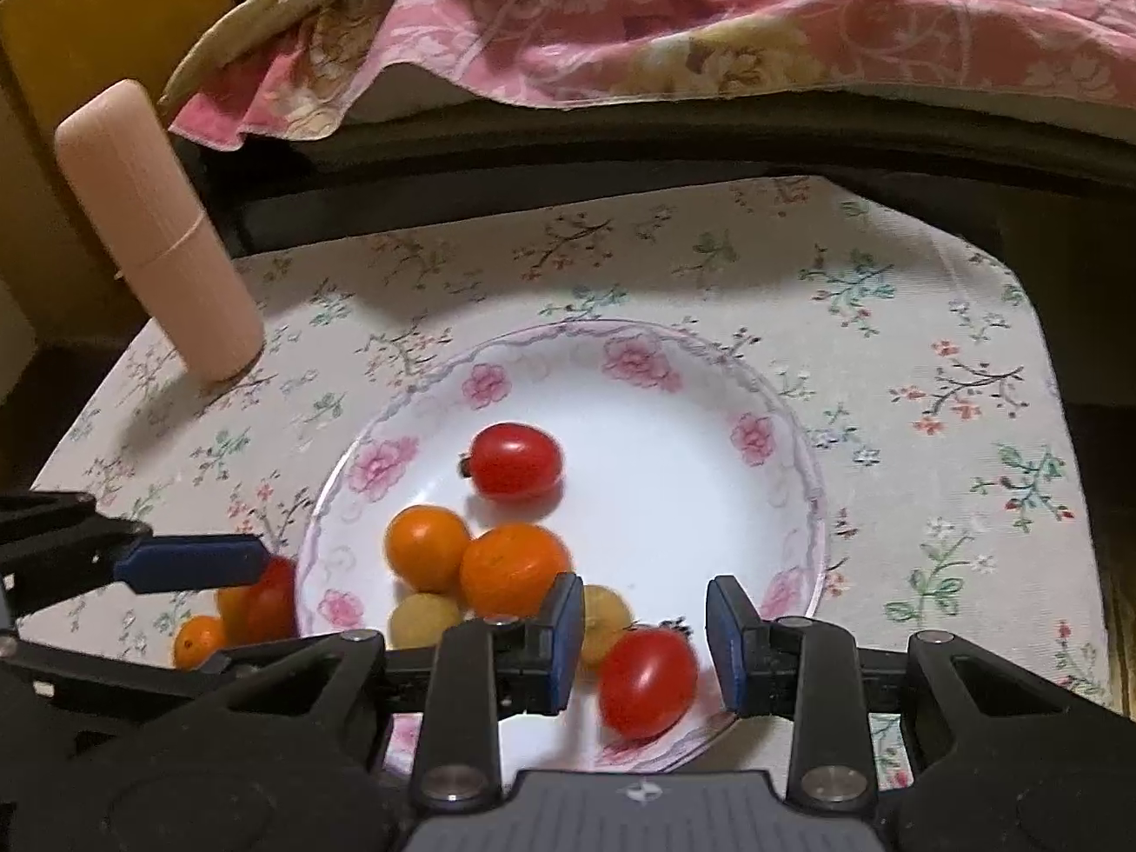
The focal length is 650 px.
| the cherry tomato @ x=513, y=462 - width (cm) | 3.8 |
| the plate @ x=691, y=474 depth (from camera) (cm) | 23.9 |
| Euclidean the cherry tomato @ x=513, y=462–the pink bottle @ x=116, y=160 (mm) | 261 |
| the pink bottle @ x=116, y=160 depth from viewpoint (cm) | 22.2 |
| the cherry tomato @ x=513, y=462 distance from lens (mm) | 231 |
